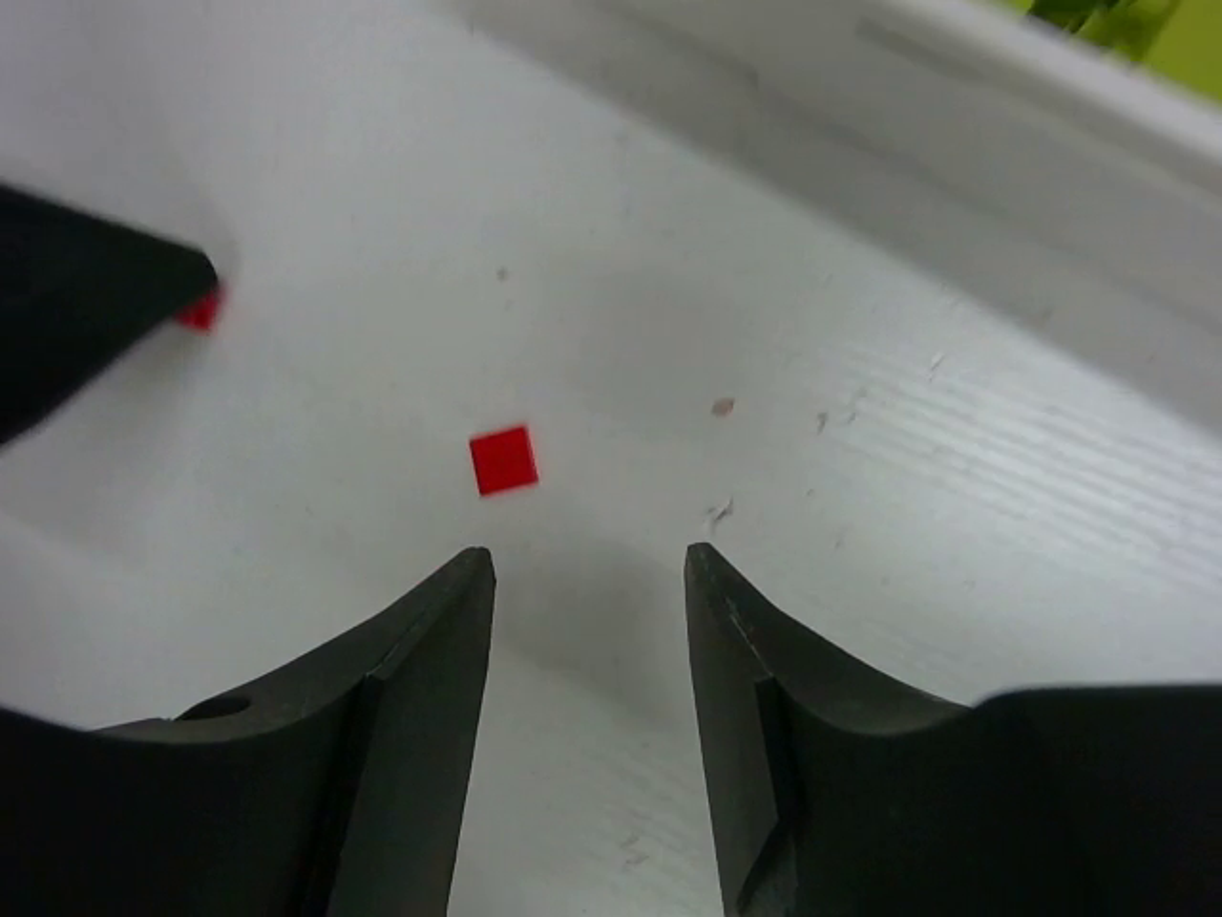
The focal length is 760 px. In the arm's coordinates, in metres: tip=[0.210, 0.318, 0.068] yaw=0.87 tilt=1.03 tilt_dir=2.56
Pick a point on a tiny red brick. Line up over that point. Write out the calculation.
Tiny red brick: at (503, 457)
Where the gripper would land: (630, 564)
Error right in the picture ≈ -0.033 m
Error up in the picture ≈ 0.028 m
Picture right, in the arm's axes = (cos(yaw), sin(yaw)) = (cos(0.87), sin(0.87)) = (0.645, 0.764)
Picture up, in the arm's axes = (-sin(yaw), cos(yaw)) = (-0.764, 0.645)
Move = error right × picture right + error up × picture up = -0.033 × (0.645, 0.764) + 0.028 × (-0.764, 0.645) = (-0.043, -0.007) m
Target = tip + move = (0.210, 0.318) + (-0.043, -0.007) = (0.167, 0.311) m
Distance to move = √((-0.043)² + (-0.007)²) = 0.044 m
Lined up before moving (within 0.02 m)? 0.044 ≥ 0.02, so no
